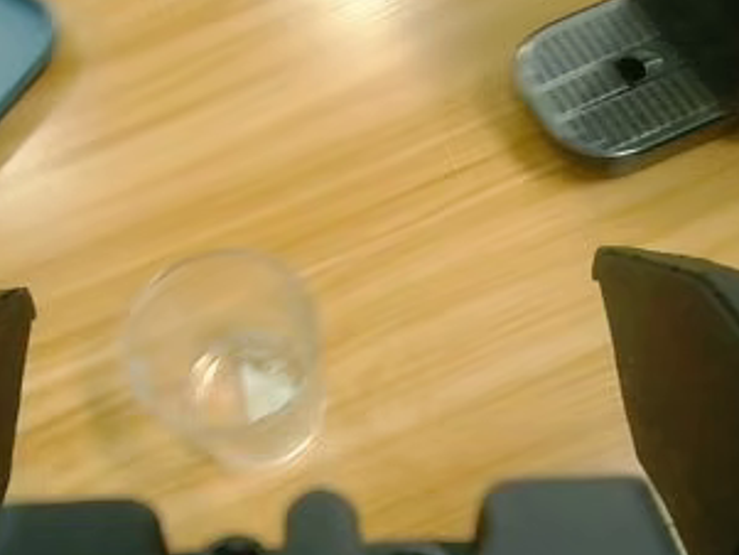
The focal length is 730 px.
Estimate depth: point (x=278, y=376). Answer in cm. 33.3 centimetres
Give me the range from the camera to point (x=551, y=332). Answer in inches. 13.5 inches
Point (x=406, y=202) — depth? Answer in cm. 37.3 centimetres
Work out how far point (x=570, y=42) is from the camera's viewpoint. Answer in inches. 15.0 inches
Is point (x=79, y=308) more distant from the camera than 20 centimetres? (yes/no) yes
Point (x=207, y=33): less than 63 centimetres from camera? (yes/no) yes
